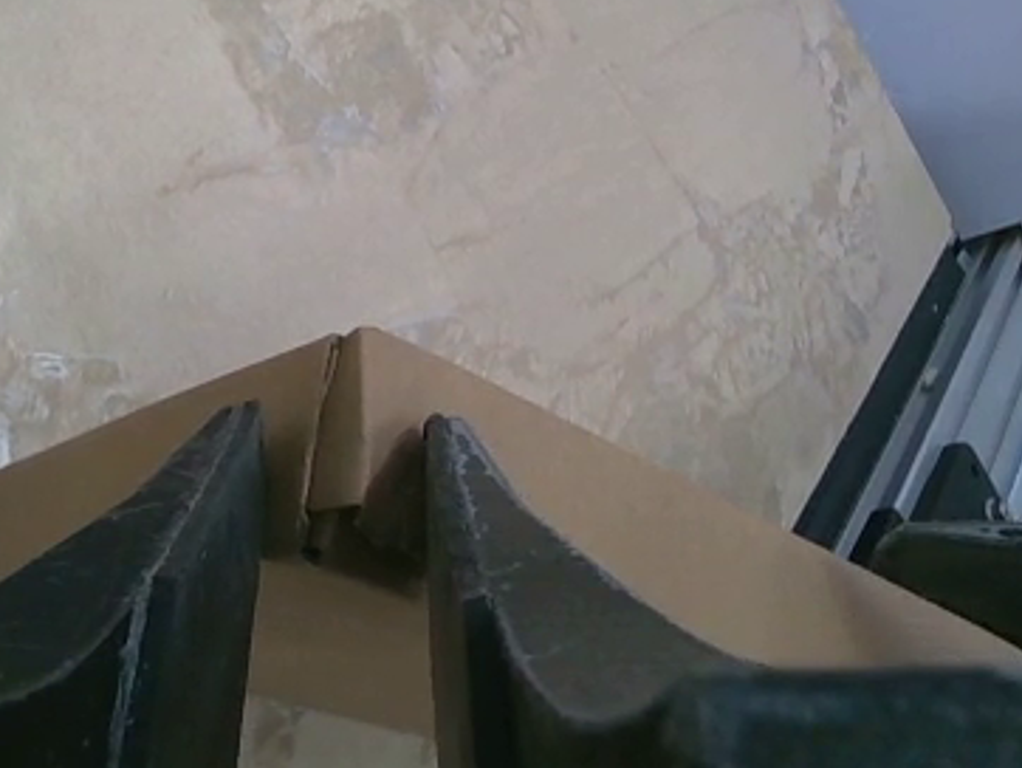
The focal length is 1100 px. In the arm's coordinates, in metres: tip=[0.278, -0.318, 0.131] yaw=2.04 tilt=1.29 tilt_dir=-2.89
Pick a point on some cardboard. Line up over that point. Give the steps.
Cardboard: pixel (348, 402)
Spot straight below the gripper: (341, 439)
Gap right in the image ≈ -0.001 m
Gap up in the image ≈ 0.004 m
Image right, in the arm's axes = (cos(yaw), sin(yaw)) = (cos(2.04), sin(2.04)) = (-0.452, 0.892)
Image up, in the arm's axes = (-sin(yaw), cos(yaw)) = (-0.892, -0.452)
Move = gap right × image right + gap up × image up = -0.001 × (-0.452, 0.892) + 0.004 × (-0.892, -0.452) = (-0.003, -0.003) m
New position = tip + move = (0.278, -0.318) + (-0.003, -0.003) = (0.275, -0.321) m
Length of the move = √((-0.003)² + (-0.003)²) = 0.004 m
Lined up before moving (within 0.02 m)? 0.004 < 0.02, so yes
